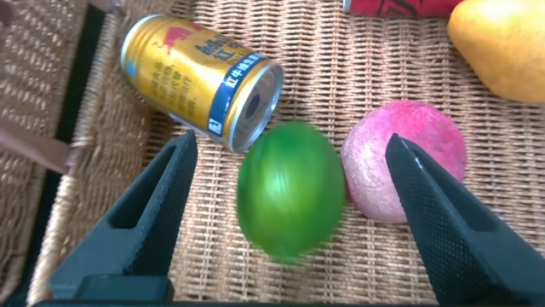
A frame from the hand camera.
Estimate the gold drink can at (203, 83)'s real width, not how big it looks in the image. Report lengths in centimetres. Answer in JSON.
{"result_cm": 6.3}

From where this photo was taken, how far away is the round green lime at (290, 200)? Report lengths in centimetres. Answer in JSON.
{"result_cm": 13.6}

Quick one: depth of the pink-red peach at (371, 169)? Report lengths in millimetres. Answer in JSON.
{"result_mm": 144}

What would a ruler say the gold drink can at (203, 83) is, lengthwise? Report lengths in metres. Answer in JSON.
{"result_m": 0.109}

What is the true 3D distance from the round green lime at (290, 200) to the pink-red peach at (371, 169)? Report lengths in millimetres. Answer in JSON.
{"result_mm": 46}

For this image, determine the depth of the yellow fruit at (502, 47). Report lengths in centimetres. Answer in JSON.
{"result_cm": 16.9}

